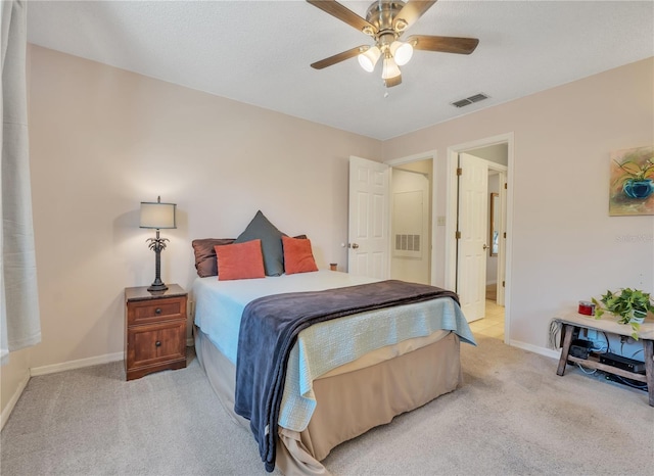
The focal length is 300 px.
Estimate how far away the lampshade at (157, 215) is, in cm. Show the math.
Opposite edges: (139, 213), (176, 213)
Real span ~ 30.0 cm
Span in pixels = 176 - 139 = 37 px
Depth = focal length * real span / span in pixels = 300 * 30.0 / 37 = 243.2 cm
